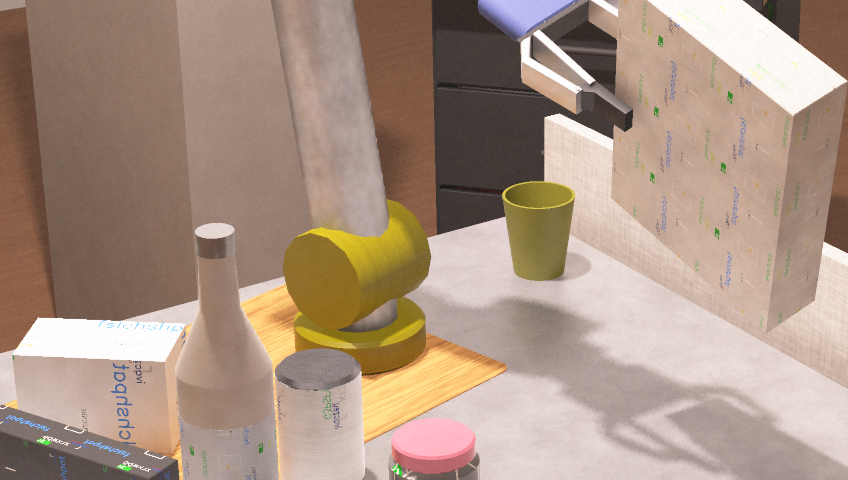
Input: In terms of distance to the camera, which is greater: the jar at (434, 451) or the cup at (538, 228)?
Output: It would be the cup.
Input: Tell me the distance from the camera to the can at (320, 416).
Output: 1.84 m, roughly.
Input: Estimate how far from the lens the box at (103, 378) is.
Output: The camera is 1.93 m from the box at (103, 378).
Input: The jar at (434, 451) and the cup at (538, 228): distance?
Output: My estimate is 0.62 m.
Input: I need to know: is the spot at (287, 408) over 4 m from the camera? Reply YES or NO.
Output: NO
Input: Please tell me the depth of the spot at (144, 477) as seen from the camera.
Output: Looks like 1.75 m.
